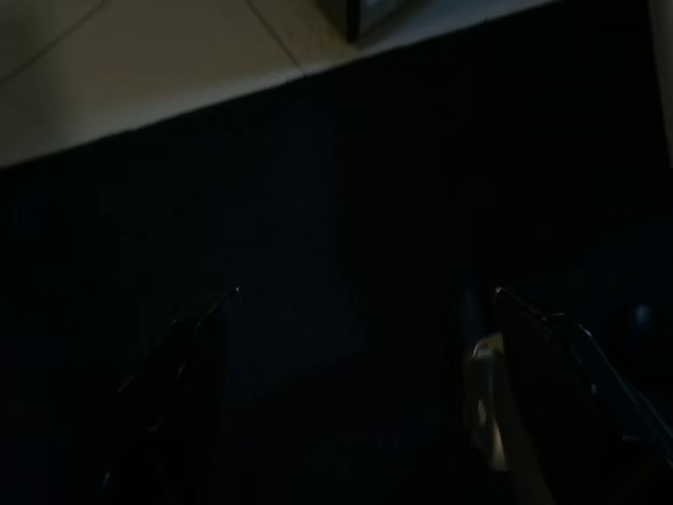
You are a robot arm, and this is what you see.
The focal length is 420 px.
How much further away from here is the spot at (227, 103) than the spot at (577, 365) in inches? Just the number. 23.9
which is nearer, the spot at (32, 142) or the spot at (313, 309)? spot at (313, 309)
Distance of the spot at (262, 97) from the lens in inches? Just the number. 26.4
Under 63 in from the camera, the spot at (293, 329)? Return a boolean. True
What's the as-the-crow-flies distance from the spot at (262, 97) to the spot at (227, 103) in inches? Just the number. 2.3
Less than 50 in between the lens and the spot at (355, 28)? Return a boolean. True
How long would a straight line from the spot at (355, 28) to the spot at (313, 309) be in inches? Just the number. 17.3
